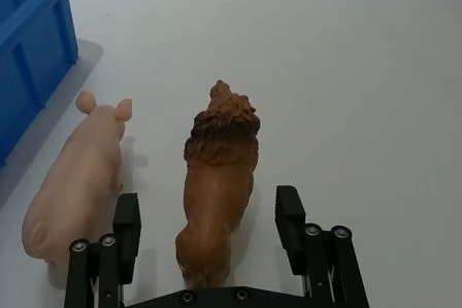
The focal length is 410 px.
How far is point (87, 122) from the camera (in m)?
0.207
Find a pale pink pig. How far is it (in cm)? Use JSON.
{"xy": [81, 181], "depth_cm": 17.8}
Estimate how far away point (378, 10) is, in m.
0.365
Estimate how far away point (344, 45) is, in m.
0.327
